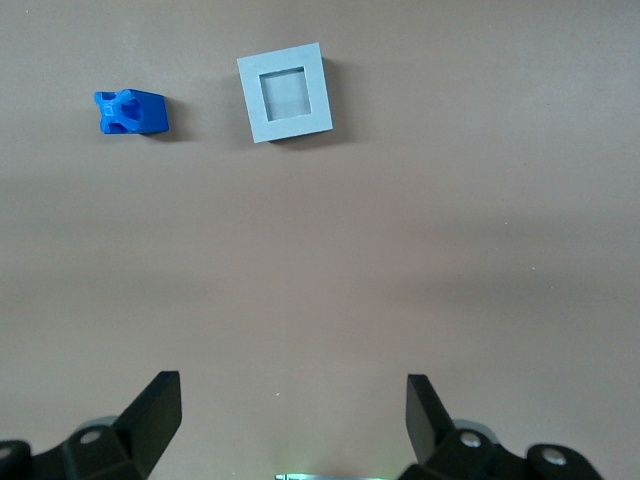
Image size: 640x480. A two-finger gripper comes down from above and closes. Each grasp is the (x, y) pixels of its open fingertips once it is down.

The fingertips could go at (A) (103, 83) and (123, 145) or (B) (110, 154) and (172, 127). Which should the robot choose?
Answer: A

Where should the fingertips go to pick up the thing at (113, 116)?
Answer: [[107, 84], [146, 138]]

